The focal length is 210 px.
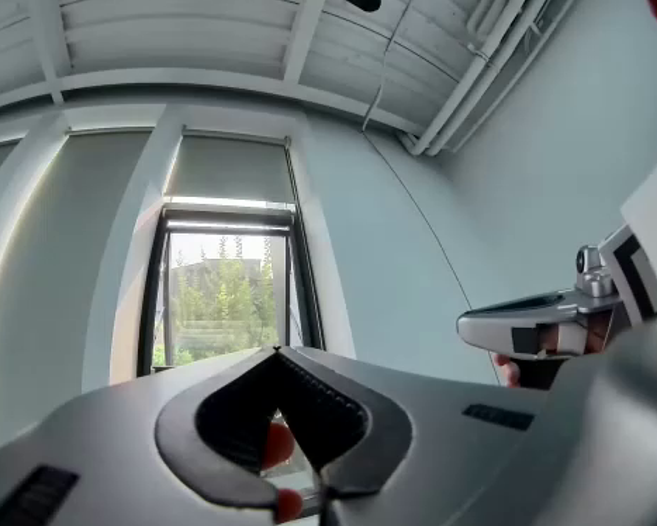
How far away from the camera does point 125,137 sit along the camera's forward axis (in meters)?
0.823

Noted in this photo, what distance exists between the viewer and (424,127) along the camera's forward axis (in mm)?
1706

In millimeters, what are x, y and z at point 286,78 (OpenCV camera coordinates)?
(-219, -1190, 1063)

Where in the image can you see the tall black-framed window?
(228,297)

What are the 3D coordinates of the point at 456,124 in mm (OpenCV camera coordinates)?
(1163, -1147, 1554)

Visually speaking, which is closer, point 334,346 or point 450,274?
point 334,346

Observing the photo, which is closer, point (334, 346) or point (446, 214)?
point (334, 346)

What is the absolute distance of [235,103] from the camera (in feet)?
3.552

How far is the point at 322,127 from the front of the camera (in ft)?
4.433

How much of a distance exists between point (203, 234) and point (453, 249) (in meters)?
1.487

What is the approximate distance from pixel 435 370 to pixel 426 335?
0.149 metres

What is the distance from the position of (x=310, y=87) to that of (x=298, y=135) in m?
0.375

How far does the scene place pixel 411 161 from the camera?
1.694 meters

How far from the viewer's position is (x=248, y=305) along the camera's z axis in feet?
3.689

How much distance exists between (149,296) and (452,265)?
5.045 ft

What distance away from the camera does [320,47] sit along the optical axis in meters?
1.058

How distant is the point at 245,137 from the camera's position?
1.226 m

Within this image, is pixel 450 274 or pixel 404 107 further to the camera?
pixel 404 107

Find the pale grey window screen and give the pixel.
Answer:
(234, 170)
